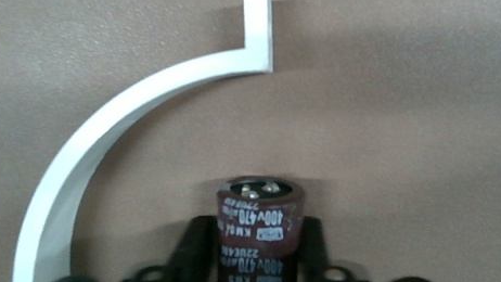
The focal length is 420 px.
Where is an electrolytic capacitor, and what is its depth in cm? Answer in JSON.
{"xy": [257, 251], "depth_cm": 13.0}
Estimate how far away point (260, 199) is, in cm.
13.2
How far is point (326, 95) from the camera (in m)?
0.15
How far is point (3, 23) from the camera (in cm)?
15.0
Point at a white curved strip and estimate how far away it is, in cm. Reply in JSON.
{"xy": [120, 112], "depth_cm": 12.9}
